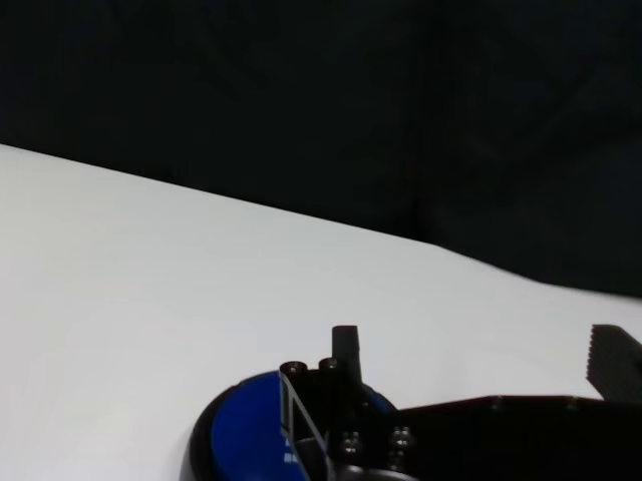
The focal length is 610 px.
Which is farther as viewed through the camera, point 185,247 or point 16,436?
point 185,247

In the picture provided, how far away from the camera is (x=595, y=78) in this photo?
0.337m

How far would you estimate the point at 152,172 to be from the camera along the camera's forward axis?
50.6cm

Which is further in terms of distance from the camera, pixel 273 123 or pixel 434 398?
pixel 273 123

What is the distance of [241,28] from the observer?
0.410 meters

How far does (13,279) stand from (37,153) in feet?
0.750

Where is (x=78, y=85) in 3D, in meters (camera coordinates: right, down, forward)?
(-0.199, -0.130, 0.486)

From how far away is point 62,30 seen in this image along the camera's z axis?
18.34 inches

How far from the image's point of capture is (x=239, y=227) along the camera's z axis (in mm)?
437

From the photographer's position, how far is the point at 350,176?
44.6cm

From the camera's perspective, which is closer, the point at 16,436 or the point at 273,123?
the point at 16,436

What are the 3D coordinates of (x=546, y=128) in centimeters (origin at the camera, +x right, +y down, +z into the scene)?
(12.8, -7.1, 36.1)

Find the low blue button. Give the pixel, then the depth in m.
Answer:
(246, 434), 0.202 m

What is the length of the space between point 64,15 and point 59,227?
0.545ft

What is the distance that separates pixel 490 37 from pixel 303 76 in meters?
0.126

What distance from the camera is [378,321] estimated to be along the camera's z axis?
1.106ft

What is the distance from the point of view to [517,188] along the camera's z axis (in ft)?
1.262

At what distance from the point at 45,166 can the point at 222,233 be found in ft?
0.650
